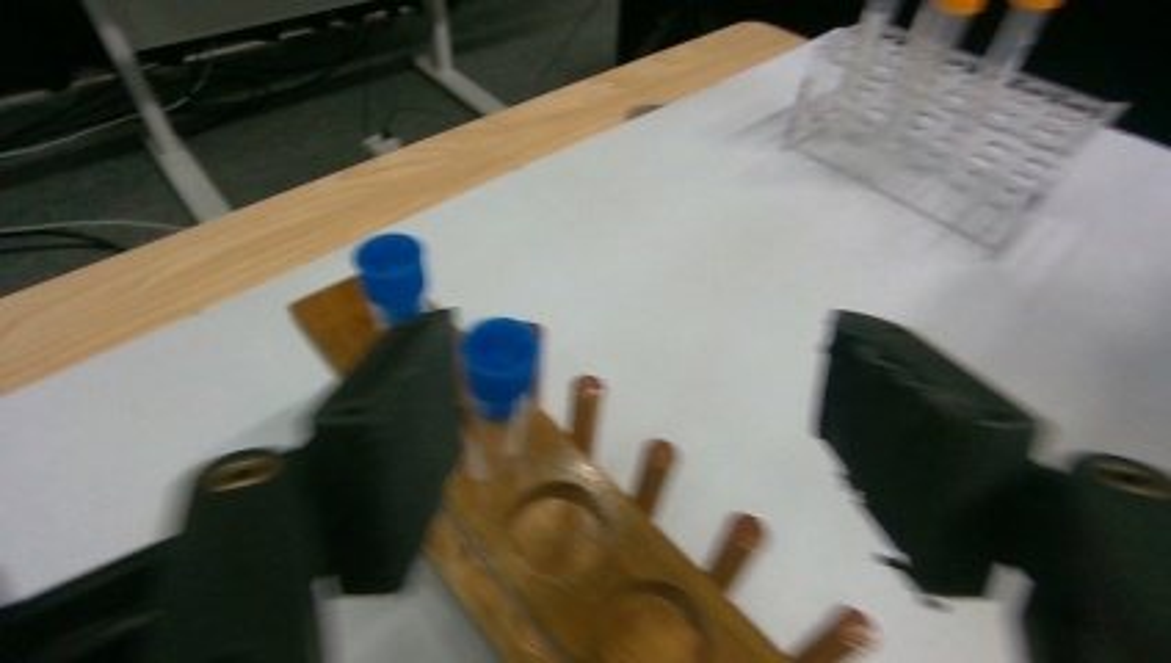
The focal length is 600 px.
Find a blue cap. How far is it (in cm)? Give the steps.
Position in the image: (388, 258)
Edge pixels: (362, 281), (422, 275)
Size in the image = √((422 − 362)² + (281 − 275)²) = 60 px
Actual size ≈ 1.4 cm
Distance from the camera = focal length × actual size ÷ size in the image = 600 × 1.4 ÷ 60 = 14.0 cm
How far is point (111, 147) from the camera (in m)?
1.447
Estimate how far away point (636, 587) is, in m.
0.128
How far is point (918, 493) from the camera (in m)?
0.074
